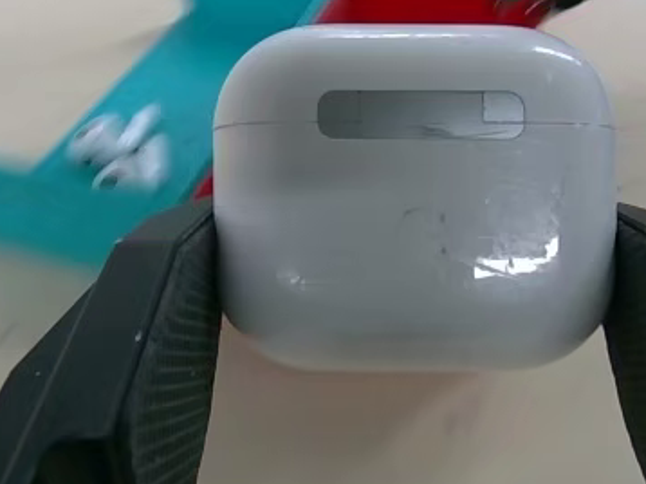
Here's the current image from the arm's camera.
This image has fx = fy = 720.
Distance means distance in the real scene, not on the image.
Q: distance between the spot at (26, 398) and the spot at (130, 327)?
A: Somewhere around 11mm.
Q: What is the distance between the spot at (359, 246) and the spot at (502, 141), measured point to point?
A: Roughly 22mm.
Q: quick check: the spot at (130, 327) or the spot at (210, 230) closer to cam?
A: The spot at (130, 327), by the look of it.
